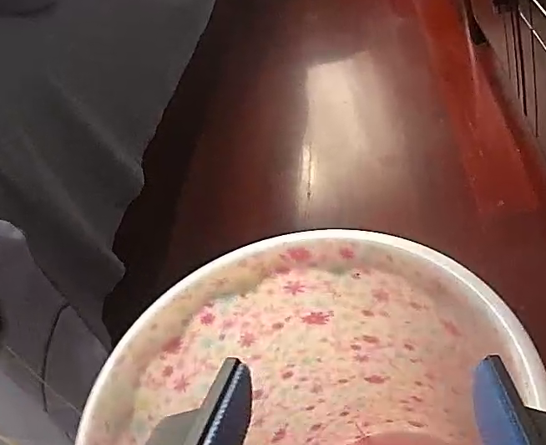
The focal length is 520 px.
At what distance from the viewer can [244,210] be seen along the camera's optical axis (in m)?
0.97

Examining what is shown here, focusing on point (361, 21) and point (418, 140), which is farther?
point (361, 21)

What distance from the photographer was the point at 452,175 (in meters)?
0.84

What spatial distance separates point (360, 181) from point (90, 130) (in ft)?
1.57

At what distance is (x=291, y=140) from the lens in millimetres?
1079

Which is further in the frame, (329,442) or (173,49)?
(173,49)

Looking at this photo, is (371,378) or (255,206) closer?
(371,378)

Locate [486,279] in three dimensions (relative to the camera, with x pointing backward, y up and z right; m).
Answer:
(-0.683, -0.082, 0.303)

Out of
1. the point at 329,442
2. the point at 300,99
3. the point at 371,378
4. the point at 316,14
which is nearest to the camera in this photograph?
the point at 371,378

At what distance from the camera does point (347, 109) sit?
1.08 m

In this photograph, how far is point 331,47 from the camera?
1.31 m

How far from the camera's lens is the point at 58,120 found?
0.71 m

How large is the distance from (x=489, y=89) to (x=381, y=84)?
0.25 meters

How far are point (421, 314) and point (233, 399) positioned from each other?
17.6 cm

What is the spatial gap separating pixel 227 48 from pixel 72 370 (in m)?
1.21

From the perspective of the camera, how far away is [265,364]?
32.2cm

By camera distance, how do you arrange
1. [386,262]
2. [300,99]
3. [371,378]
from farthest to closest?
1. [300,99]
2. [371,378]
3. [386,262]

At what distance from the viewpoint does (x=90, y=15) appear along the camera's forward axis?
2.646 feet

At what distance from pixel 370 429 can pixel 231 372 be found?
0.34m

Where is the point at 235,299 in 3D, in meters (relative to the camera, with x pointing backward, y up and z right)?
(-0.282, -0.042, -0.022)

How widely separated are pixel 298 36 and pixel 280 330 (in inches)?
49.78

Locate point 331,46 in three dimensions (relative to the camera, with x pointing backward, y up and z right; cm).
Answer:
(-130.8, 47.0, 14.4)

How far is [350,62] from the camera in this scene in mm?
1221
